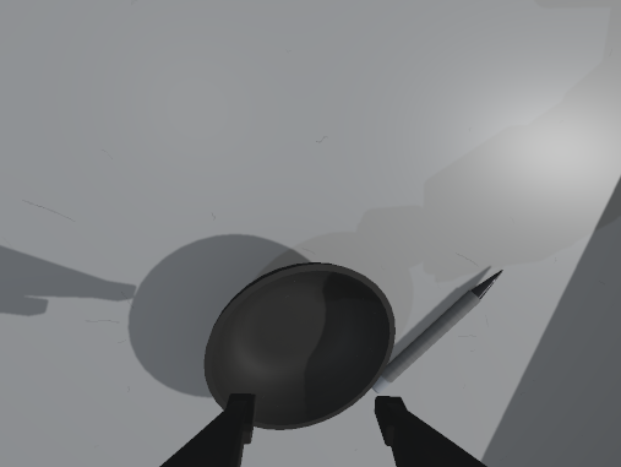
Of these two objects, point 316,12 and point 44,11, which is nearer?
point 44,11

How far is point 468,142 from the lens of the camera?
21.6cm

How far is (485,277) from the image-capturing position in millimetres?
252

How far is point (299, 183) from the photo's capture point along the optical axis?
0.648ft

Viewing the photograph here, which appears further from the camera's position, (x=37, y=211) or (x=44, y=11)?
(x=37, y=211)

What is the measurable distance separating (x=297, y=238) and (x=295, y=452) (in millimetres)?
139

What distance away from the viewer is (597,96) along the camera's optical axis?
0.228 m

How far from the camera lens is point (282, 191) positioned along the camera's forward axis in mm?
197

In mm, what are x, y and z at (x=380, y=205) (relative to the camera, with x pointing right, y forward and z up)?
(33, 214, 13)

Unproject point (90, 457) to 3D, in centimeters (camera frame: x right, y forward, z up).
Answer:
(-11.1, 21.9, -11.3)

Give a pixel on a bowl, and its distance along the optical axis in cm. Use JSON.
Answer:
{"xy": [300, 343], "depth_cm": 22.6}

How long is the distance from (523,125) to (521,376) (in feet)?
0.561

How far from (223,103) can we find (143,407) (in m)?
0.152

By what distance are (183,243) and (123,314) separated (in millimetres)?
43

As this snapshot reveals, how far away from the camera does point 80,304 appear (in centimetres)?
18.8

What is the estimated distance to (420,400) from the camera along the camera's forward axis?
275 mm

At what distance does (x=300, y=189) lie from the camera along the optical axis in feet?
0.653

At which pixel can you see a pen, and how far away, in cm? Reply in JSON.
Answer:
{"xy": [432, 334], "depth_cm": 24.6}
